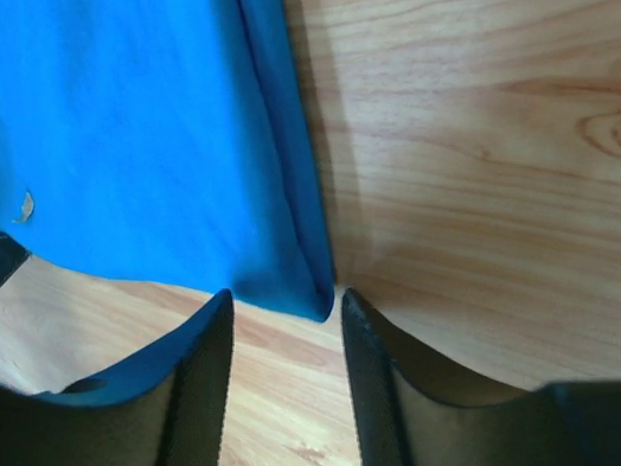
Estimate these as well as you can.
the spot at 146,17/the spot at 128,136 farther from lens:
the spot at 128,136
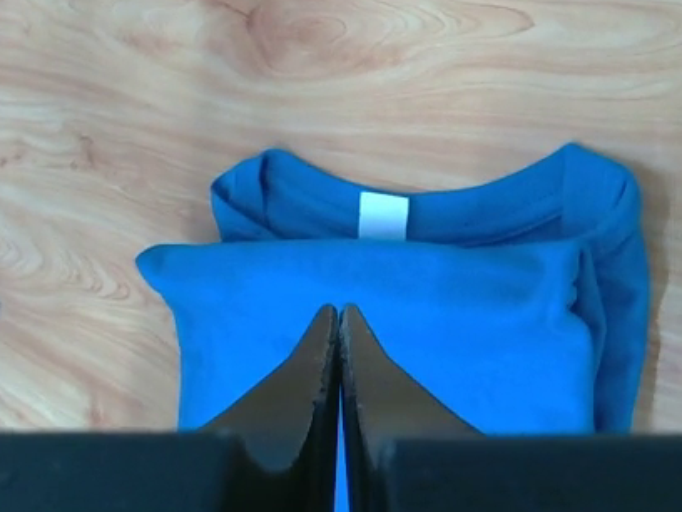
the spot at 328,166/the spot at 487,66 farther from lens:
the spot at 328,166
